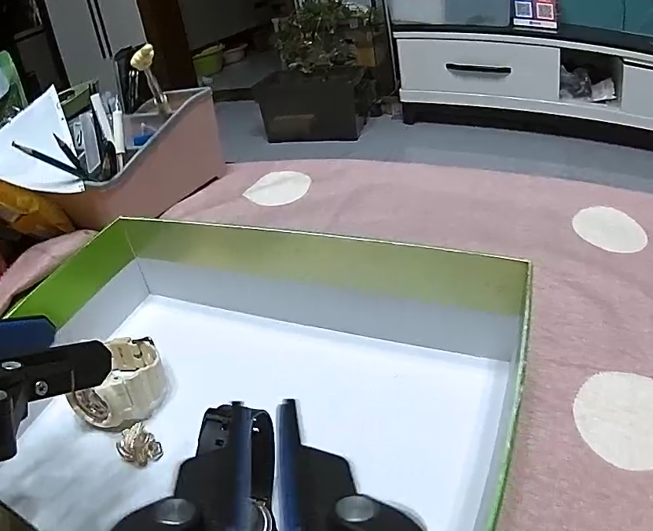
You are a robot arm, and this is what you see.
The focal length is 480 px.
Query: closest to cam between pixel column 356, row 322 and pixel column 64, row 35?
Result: Pixel column 356, row 322.
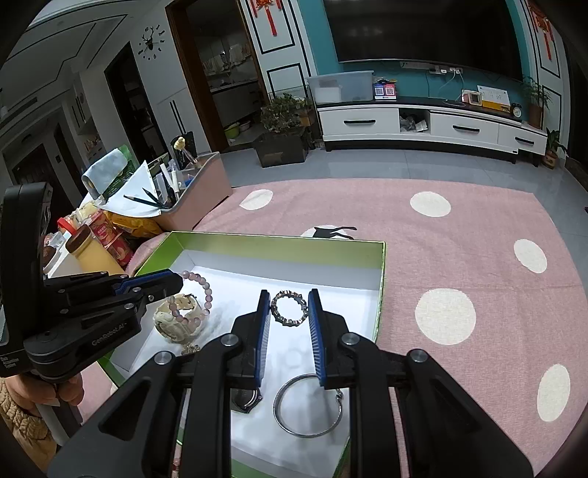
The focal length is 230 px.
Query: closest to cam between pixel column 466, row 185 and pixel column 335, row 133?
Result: Pixel column 466, row 185.
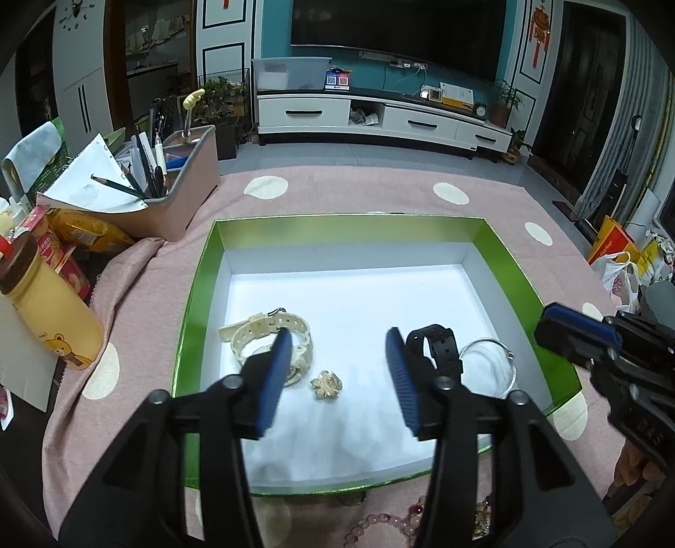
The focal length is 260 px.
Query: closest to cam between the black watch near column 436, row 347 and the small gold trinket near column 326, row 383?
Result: The black watch.
